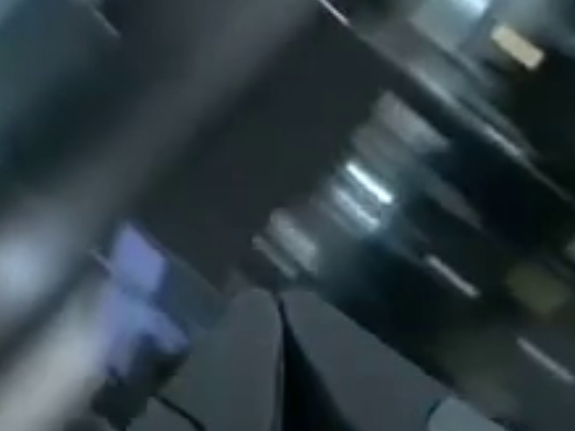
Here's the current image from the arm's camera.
the spot at <303, 321> distance from lens - 0.09 meters.
measured depth of the spot at <410, 335> - 3.48 meters.
the spot at <287, 38> depth - 3.67 meters.
estimated depth of the spot at <410, 187> - 3.56 meters.
distance from camera to the spot at <408, 253> - 3.53 meters.
